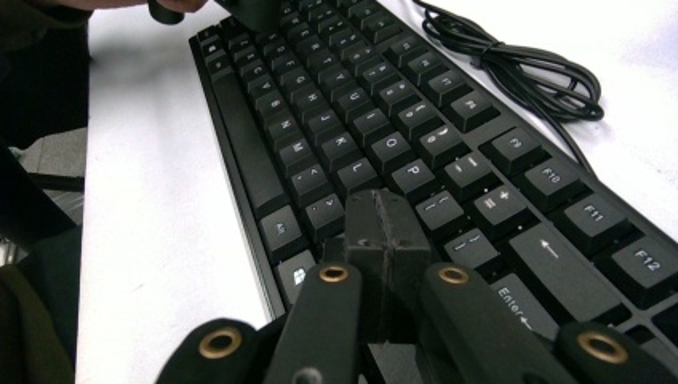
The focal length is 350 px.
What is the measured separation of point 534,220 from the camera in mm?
123

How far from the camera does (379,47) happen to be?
20.1 cm

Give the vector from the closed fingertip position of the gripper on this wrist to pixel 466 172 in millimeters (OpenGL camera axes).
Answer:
(41, 14, -24)

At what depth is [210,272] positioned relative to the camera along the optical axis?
0.161 meters

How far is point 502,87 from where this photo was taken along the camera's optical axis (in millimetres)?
181

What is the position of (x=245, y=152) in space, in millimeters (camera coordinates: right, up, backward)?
(-48, 20, -178)

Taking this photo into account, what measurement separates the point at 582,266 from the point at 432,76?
0.358 feet

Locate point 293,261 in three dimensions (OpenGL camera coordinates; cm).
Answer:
(-1.7, -2.7, -13.5)

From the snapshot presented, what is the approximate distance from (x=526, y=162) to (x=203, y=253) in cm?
14.8

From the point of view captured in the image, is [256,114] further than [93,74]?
No

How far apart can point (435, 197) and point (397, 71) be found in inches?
3.35

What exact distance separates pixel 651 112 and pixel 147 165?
0.879 feet

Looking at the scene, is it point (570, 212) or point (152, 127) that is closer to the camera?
point (570, 212)

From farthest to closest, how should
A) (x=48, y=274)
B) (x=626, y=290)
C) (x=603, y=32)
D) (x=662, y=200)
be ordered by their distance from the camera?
(x=48, y=274), (x=603, y=32), (x=662, y=200), (x=626, y=290)

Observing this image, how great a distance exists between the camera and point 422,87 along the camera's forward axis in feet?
0.563

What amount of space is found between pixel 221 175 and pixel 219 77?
0.230 feet

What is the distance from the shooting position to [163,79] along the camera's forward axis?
0.882 feet

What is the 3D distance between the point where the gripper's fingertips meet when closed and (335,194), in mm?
40

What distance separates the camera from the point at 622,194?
13.7cm

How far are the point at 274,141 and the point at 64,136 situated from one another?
171.8 cm

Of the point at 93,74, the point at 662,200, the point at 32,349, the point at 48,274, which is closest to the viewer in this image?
the point at 662,200

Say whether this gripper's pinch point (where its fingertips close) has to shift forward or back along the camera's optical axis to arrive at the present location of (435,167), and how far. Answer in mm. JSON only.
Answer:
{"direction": "forward", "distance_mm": 33}

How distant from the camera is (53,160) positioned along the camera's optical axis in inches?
54.28

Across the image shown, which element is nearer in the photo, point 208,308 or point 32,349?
point 208,308

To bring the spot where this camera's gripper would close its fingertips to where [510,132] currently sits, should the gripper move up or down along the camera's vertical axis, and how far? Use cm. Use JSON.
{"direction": "up", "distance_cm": 3.1}

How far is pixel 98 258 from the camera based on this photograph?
0.599 ft

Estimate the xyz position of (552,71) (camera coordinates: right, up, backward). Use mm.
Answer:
(106, 60, -171)
